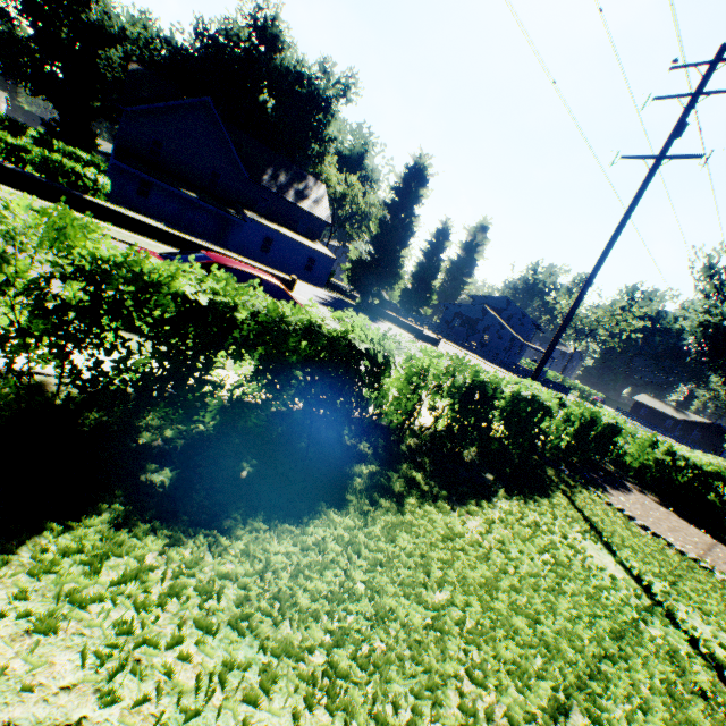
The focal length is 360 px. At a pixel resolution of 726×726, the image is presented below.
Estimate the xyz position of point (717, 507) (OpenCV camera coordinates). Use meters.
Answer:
(11.20, 4.57, 11.47)

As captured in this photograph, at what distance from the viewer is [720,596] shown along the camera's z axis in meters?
6.56

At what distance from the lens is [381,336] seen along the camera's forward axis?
522 cm

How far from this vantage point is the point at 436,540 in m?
4.26

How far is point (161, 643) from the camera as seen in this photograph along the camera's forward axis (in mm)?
2150

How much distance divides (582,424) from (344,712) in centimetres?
1161

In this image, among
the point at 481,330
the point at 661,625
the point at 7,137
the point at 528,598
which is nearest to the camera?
the point at 528,598

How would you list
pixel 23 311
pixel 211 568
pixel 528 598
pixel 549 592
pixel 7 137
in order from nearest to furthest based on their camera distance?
pixel 211 568 < pixel 23 311 < pixel 528 598 < pixel 549 592 < pixel 7 137

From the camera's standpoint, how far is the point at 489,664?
9.95 ft

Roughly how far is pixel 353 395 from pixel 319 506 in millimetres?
2141

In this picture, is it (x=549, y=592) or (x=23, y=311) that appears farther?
(x=549, y=592)

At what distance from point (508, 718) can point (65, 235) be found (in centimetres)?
494

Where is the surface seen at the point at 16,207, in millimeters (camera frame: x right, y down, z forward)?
(-3159, -1422, 3309)

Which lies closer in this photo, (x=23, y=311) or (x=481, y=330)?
(x=23, y=311)

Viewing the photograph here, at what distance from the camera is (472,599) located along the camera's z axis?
358 centimetres

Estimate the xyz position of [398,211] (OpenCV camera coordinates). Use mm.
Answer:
(3550, -15045, 36062)

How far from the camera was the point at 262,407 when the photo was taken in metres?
4.49

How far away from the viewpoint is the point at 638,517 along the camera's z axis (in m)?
9.12

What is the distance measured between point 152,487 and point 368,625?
83.8 inches

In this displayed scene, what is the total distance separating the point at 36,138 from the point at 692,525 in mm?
68963

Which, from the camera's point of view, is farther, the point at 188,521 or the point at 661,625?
the point at 661,625

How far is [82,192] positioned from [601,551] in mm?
21449

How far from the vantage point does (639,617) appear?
4.70m
